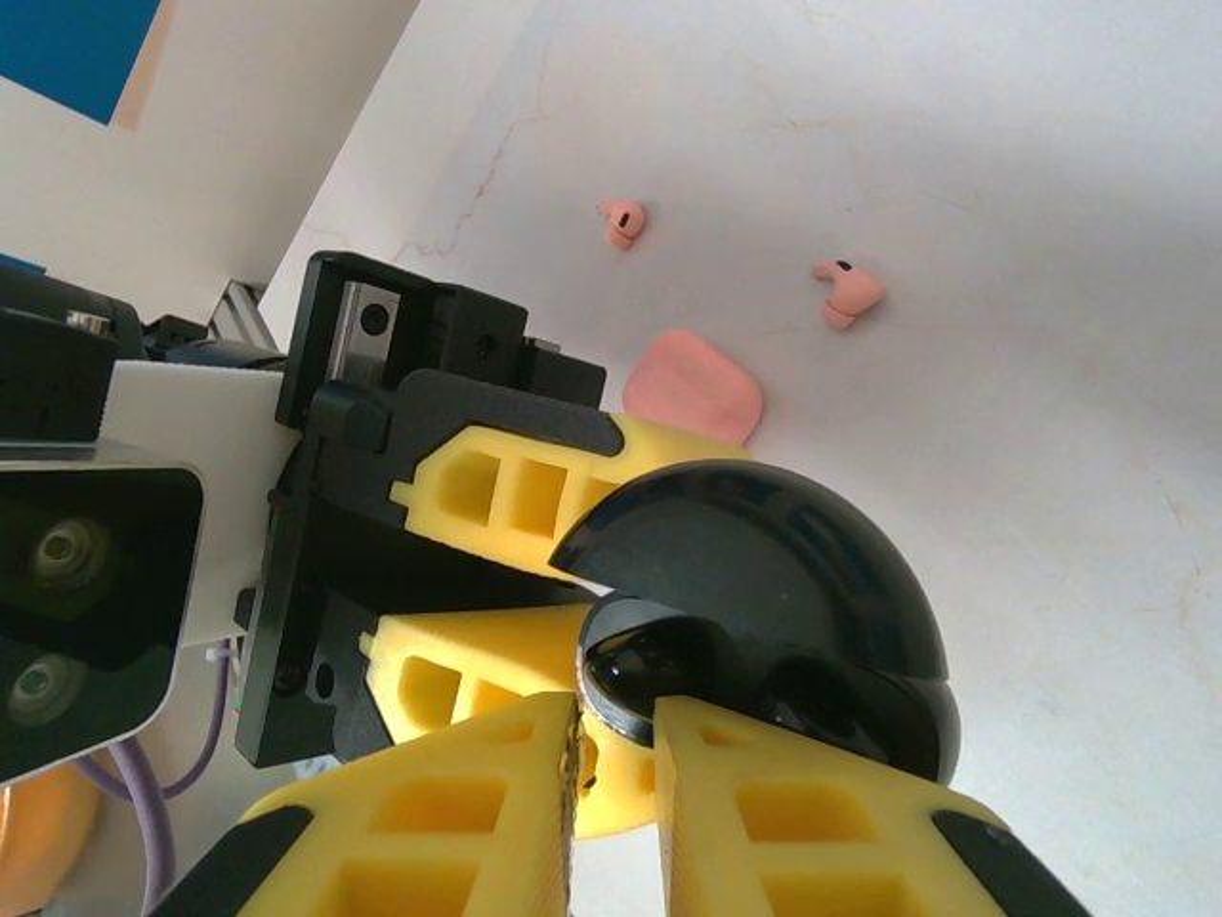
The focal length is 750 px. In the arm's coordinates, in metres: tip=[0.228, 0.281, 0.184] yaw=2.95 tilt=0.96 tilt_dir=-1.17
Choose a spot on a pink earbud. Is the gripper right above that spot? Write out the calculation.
Pink earbud: at (621, 222)
Going straight down, the gripper lands at: (618, 726)
Offset right in the image ~ -0.125 m
Offset up in the image ~ 0.208 m
Image right, in the arm's axes = (cos(yaw), sin(yaw)) = (cos(2.95), sin(2.95)) = (-0.982, 0.190)
Image up, in the arm's axes = (-sin(yaw), cos(yaw)) = (-0.190, -0.982)
Move = offset right * image right + offset up * image up = -0.125 * (-0.982, 0.190) + 0.208 * (-0.190, -0.982) = (0.083, -0.228) m
Target = tip + move = (0.228, 0.281) + (0.083, -0.228) = (0.311, 0.053) m
Distance to move = sqrt(0.083**2 + (-0.228)**2) = 0.243 m
Lined up (within 0.02 m)? 0.243 >= 0.02, so no
